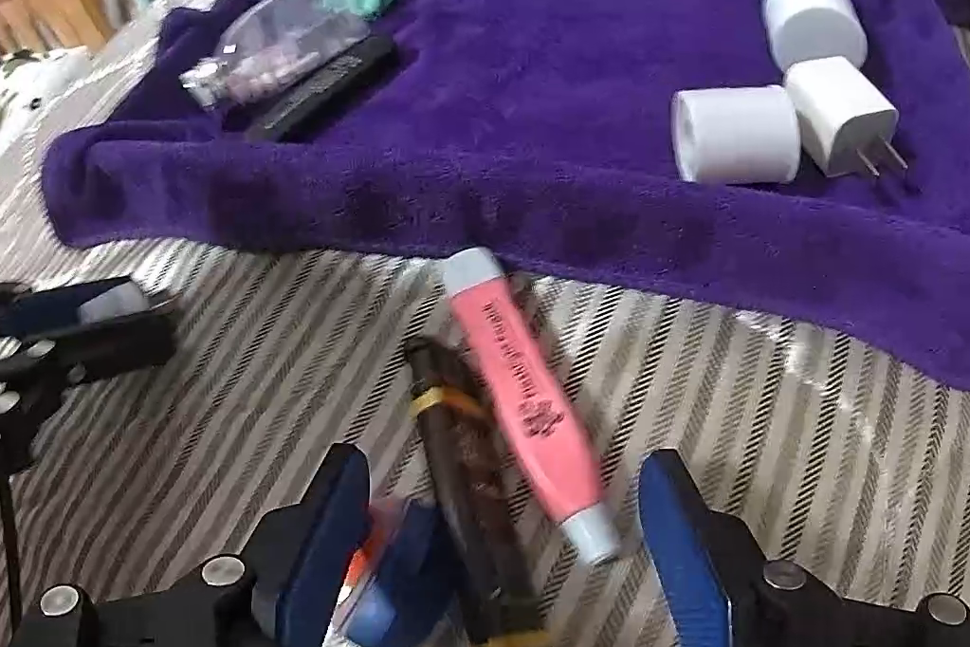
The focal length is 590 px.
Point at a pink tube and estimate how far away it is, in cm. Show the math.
Location: (522, 405)
Edge pixels: (499, 423), (563, 391)
Size in pixels = √((563 − 499)² + (423 − 391)²) = 72 px
Real size ≈ 1.6 cm
Distance from the camera = focal length × real size / size in pixels = 590 × 1.6 / 72 = 13.1 cm
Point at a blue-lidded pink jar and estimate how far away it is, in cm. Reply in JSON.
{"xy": [399, 585], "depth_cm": 10.7}
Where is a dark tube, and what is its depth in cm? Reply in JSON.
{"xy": [475, 519], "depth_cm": 11.3}
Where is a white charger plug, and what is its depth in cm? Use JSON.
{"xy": [840, 116], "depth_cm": 14.0}
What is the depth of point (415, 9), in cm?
25.3
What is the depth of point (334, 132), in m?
0.210
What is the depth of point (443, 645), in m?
0.115
